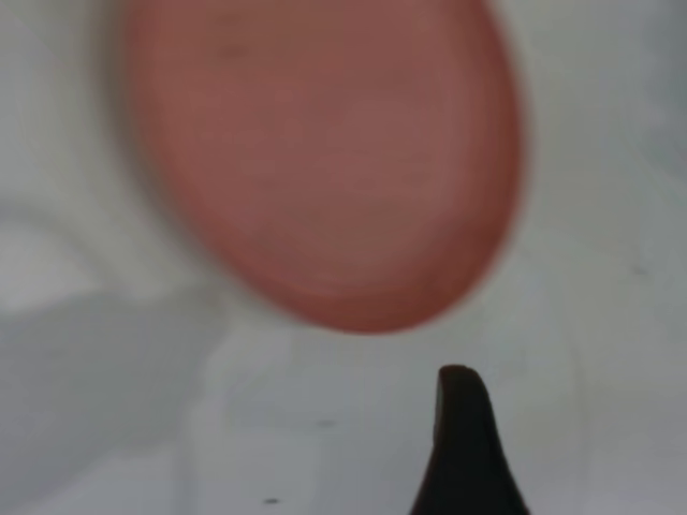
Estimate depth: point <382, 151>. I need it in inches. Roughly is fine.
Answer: 12 in
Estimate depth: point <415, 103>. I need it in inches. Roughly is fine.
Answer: 13 in
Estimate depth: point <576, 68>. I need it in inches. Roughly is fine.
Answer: 16 in
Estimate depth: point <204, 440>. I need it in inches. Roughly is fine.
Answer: 10 in
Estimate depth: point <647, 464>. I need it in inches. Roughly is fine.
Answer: 17 in
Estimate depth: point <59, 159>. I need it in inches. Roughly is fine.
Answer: 9 in
